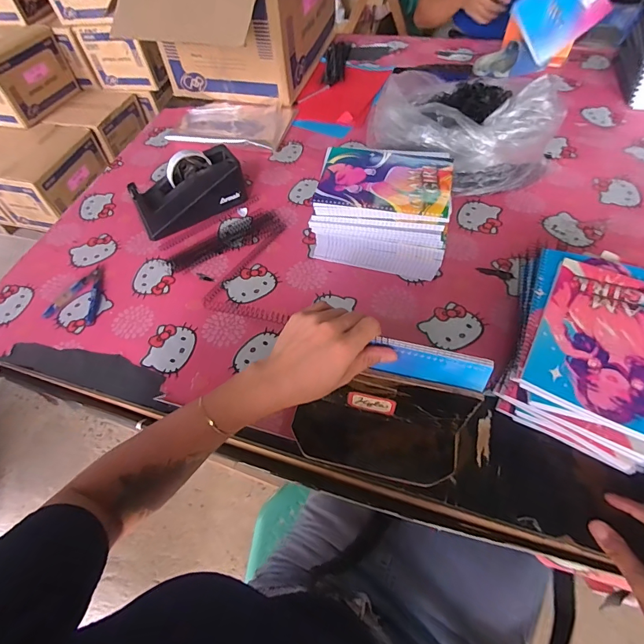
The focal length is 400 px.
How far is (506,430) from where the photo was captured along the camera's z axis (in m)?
0.51

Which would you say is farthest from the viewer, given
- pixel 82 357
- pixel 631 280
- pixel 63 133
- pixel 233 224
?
pixel 63 133

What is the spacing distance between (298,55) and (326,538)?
102.7 cm

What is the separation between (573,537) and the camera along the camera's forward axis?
452 millimetres

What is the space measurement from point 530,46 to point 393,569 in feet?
3.73

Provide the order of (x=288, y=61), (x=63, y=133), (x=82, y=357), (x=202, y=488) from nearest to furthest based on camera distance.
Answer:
(x=82, y=357) → (x=288, y=61) → (x=202, y=488) → (x=63, y=133)

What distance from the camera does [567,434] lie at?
1.615 ft

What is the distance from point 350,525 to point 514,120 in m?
0.68

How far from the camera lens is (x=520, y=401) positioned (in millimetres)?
489

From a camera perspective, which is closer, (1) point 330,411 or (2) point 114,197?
(1) point 330,411

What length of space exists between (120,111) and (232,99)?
1441 millimetres

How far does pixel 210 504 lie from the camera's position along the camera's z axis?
1.31 meters

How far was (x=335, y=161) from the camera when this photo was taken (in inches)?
25.65

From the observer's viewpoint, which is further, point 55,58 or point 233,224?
point 55,58

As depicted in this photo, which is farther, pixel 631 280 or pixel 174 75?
pixel 174 75

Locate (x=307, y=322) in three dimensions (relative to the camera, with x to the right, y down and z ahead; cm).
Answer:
(-1.6, 0.0, 39.1)

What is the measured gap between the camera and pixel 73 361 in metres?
0.59

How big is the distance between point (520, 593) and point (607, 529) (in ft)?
0.53

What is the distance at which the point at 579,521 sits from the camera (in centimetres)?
45.8

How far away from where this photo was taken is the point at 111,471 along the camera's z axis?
1.249ft

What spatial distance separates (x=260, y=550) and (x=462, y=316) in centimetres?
51.8

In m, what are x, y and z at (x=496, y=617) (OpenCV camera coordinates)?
(0.202, 0.345, 0.501)

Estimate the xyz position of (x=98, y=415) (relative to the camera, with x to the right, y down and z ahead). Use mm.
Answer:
(-879, 361, 1510)
